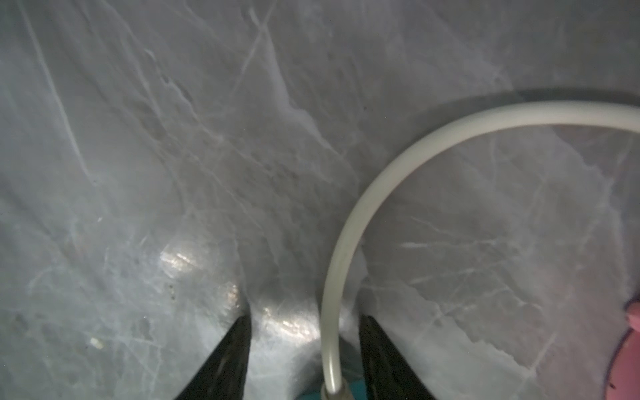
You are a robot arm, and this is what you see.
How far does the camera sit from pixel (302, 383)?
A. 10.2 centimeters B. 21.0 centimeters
A
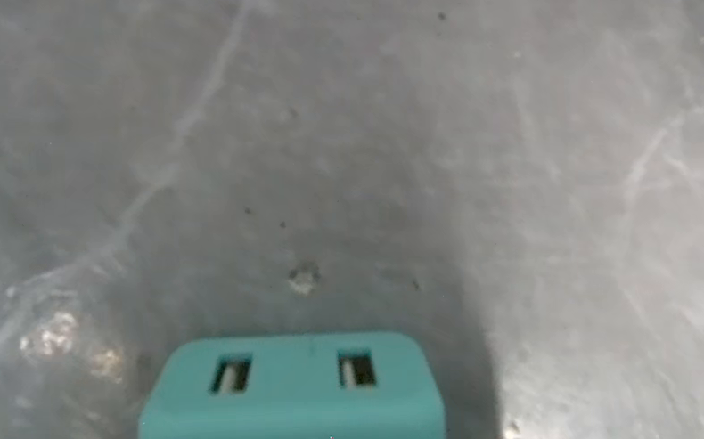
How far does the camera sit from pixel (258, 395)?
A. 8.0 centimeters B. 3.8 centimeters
A
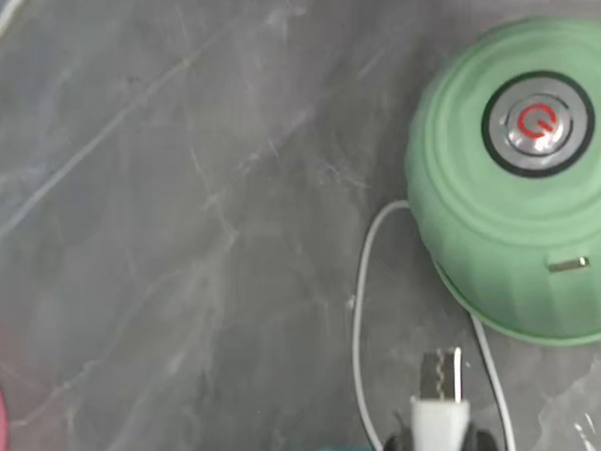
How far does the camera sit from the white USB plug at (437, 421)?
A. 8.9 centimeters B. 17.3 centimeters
A
